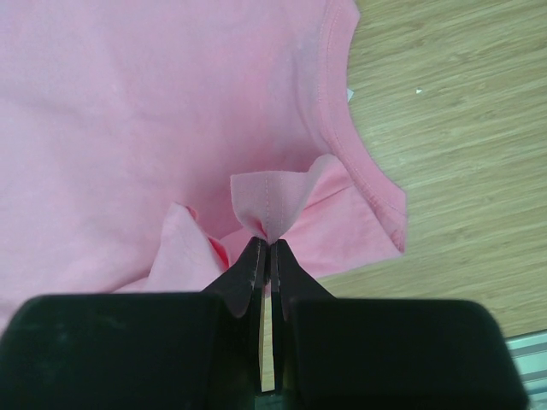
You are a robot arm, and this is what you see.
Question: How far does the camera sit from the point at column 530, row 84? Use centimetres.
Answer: 25.8 cm

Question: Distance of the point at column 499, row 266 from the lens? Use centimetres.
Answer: 29.2 cm

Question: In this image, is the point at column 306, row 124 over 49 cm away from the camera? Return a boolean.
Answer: False

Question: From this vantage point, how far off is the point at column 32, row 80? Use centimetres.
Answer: 27.1 cm

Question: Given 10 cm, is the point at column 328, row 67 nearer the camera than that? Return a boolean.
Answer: False

